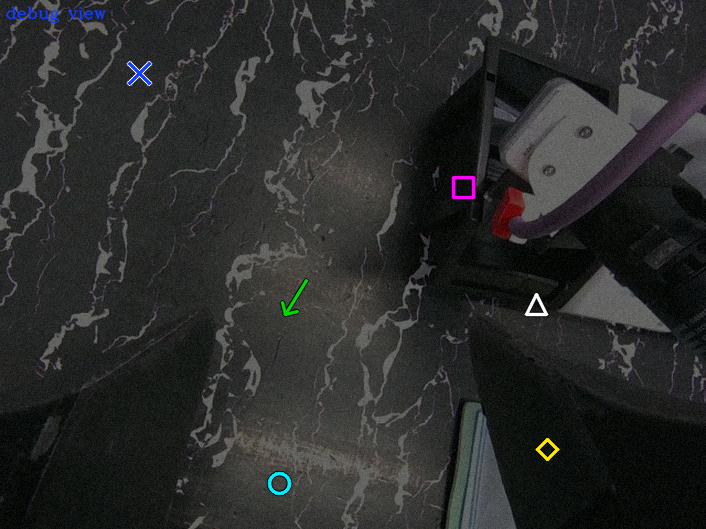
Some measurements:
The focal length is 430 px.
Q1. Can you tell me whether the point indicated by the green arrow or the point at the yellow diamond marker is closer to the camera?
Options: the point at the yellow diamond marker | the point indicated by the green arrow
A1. the point at the yellow diamond marker

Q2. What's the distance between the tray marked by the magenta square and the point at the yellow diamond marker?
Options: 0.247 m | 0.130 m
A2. 0.247 m

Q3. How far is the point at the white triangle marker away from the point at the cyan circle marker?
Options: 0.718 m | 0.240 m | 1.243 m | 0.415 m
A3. 0.240 m

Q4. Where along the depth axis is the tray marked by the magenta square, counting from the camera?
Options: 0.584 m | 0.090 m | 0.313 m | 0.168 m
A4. 0.313 m

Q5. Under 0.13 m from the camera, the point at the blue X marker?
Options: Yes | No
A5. No

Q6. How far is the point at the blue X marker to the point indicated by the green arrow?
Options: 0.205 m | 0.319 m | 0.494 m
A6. 0.205 m

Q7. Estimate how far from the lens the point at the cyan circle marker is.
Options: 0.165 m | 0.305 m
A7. 0.305 m

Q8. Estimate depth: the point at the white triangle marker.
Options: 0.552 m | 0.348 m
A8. 0.348 m

